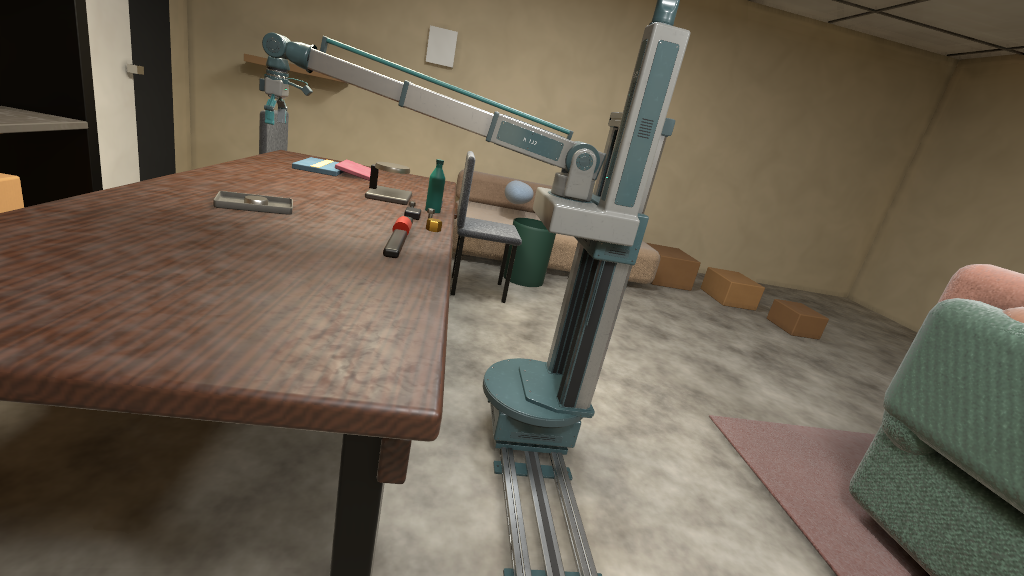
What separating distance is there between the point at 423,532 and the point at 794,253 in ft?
18.092

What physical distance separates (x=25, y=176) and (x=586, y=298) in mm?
2342

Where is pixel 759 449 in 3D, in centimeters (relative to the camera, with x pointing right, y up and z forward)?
(115.3, -75.3, 218.7)

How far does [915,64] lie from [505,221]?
462.1cm

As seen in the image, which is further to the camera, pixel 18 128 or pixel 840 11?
pixel 840 11

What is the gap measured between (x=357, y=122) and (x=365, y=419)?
4.391 metres

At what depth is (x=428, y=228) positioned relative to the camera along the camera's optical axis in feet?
5.552

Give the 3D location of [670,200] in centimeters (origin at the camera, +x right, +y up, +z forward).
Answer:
(172.0, 95.0, 509.4)

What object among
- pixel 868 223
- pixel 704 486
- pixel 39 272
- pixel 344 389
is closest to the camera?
pixel 344 389

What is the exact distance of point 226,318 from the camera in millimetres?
840

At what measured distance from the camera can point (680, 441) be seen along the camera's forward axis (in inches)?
84.71

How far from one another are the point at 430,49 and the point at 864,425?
4.362 meters

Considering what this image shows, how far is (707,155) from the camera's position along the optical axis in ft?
16.273

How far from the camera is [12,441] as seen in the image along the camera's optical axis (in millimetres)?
1435

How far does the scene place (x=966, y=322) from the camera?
4.851 ft

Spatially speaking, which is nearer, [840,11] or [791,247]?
[840,11]

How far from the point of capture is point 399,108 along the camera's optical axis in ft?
14.751

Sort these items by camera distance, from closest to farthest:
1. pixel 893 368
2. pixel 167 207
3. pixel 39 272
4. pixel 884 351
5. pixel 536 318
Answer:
pixel 39 272 → pixel 167 207 → pixel 536 318 → pixel 893 368 → pixel 884 351

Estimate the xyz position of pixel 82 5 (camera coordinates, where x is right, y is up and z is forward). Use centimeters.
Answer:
(-163.3, 107.4, 178.5)

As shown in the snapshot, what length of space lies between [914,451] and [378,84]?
2173mm

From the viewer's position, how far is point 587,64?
452.6 centimetres

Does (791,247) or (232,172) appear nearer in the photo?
(232,172)

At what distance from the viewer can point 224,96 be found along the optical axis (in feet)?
14.143
